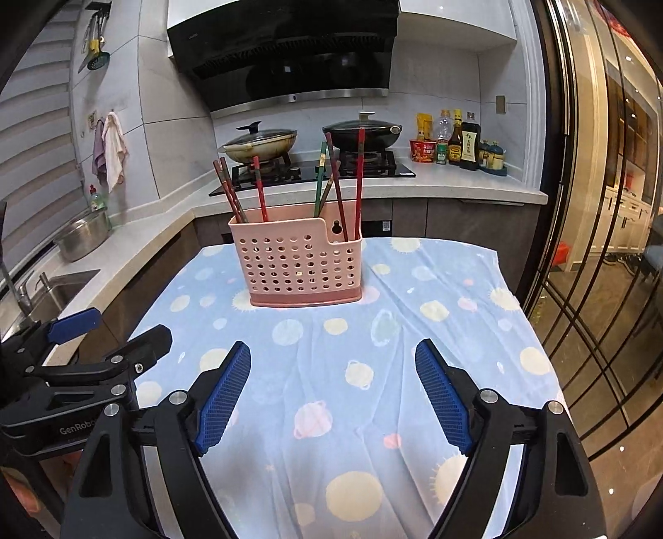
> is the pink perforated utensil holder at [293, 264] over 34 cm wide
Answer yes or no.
no
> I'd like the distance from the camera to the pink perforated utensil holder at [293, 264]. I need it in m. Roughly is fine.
0.37 m
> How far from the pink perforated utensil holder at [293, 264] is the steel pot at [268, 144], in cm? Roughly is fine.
72 cm
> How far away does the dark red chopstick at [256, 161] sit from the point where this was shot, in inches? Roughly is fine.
14 in
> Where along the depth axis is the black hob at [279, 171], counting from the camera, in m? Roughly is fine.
0.98 m
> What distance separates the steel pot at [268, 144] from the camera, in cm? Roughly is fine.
86 cm
